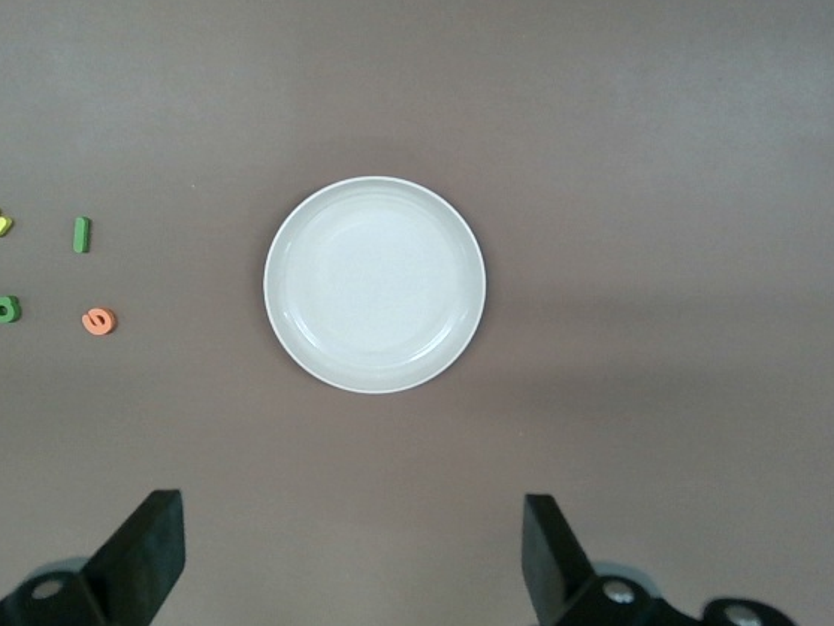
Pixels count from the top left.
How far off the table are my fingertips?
approx. 0.384 m
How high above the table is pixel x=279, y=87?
approx. 0.000 m
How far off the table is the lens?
approx. 0.532 m
